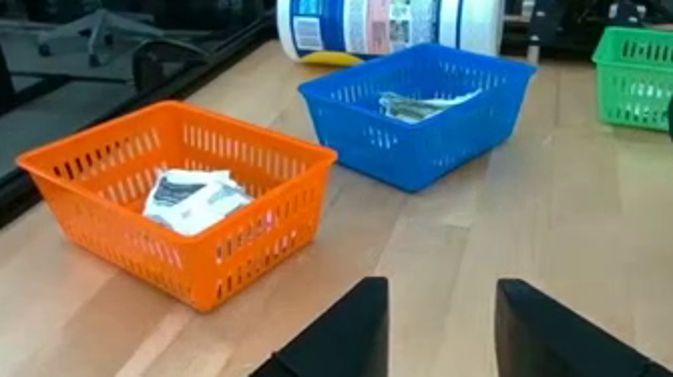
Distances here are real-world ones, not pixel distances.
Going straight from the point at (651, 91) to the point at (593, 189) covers 5 inches.
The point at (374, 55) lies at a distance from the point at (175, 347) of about 16 inches.
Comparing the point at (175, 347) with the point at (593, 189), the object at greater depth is the point at (593, 189).
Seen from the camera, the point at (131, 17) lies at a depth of 145 inches.
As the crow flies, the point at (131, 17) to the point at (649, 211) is 144 inches.
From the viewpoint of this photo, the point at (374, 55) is 25 inches away.
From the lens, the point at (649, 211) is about 16 inches away.
